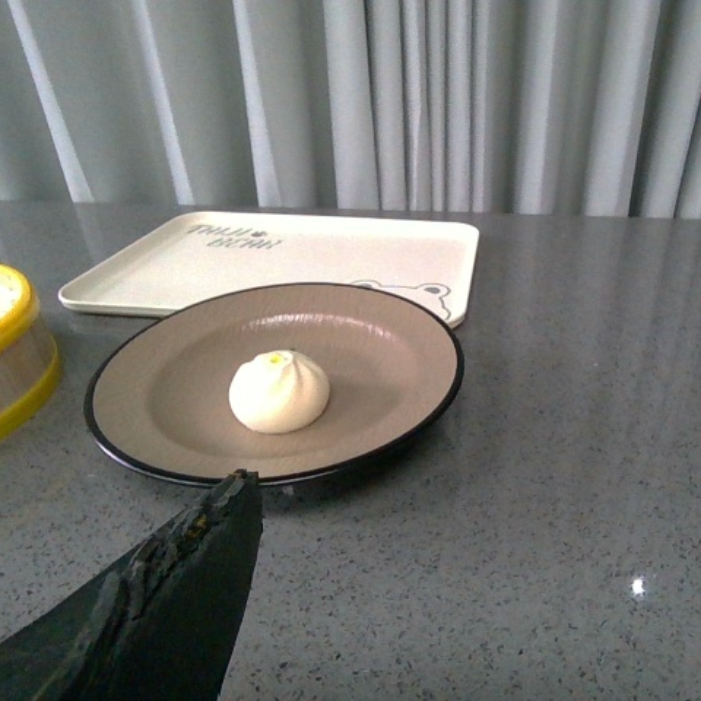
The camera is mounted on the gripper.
the plate near x=156, y=409 offset from the jaw tips along pointing direction (centimeters): 20.8
gripper lateral delta to the plate near x=156, y=409 (centimeters): 17.8 left
